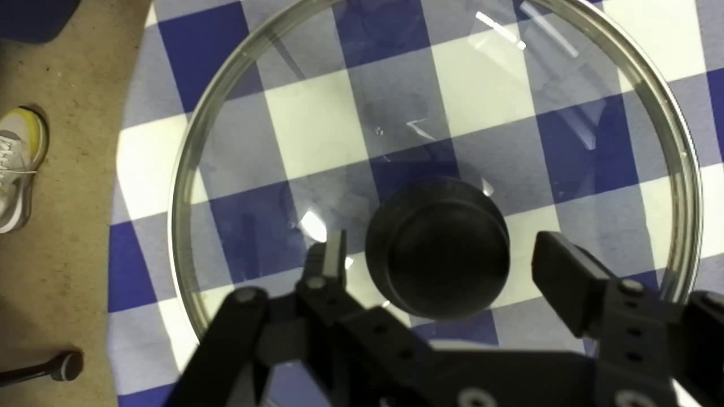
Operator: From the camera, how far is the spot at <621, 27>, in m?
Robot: 0.190 m
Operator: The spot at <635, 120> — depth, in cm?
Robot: 19.5 cm
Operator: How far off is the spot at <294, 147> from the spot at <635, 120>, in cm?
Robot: 16.2 cm
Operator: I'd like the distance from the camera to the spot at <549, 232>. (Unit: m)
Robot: 0.157 m
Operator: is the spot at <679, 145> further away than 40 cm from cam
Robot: no
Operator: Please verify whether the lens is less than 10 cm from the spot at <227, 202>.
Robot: no
